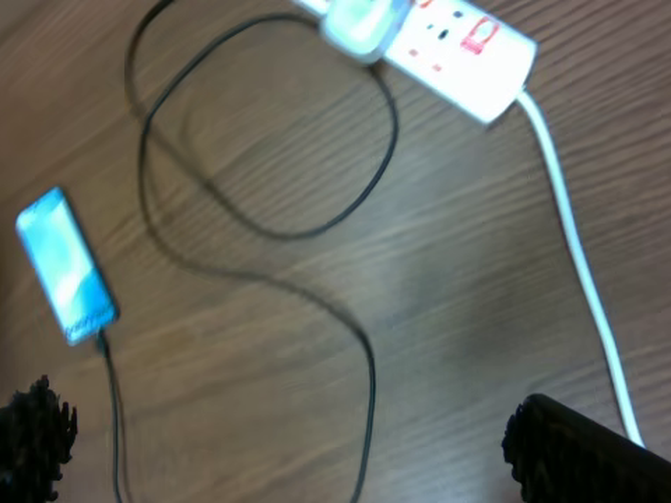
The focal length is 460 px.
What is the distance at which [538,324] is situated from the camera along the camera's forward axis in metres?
0.37

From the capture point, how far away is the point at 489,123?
0.37m

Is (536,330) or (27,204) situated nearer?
(536,330)

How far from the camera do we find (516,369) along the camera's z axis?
14.90 inches

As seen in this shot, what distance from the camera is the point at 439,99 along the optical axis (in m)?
0.38

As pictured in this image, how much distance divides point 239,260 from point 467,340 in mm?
216

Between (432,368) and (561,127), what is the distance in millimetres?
217

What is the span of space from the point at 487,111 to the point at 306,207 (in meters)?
0.17

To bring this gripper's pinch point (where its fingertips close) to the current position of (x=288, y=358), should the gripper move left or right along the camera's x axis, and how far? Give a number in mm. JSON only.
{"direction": "left", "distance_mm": 37}

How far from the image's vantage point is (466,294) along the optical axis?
1.260 feet

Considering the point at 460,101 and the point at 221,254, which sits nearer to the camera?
the point at 460,101

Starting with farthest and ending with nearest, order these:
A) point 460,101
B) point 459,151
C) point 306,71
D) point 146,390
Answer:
point 146,390 > point 306,71 > point 459,151 > point 460,101

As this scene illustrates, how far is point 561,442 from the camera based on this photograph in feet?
0.28

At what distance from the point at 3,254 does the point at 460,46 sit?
53.3 cm

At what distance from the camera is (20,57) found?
1.578 feet

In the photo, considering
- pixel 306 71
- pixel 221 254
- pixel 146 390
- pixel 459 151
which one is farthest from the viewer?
pixel 146 390

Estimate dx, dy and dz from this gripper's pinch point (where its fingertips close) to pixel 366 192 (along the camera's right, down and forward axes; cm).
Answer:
(3.4, -8.6, 30.1)

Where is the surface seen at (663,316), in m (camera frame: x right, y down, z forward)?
(0.241, 0.048, 0.353)

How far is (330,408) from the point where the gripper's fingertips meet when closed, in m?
0.34

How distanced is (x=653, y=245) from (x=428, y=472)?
0.26 m

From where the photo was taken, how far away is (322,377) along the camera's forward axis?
0.42 meters

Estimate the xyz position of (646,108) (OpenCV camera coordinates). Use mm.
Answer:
(226, -105, 347)

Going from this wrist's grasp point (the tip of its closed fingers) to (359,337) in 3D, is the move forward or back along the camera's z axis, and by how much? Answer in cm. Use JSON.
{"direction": "forward", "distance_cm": 31.2}

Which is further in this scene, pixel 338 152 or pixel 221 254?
pixel 221 254

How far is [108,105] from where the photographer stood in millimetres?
457

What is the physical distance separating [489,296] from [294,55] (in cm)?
27.1

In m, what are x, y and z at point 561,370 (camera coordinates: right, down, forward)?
(0.177, 0.094, 0.371)
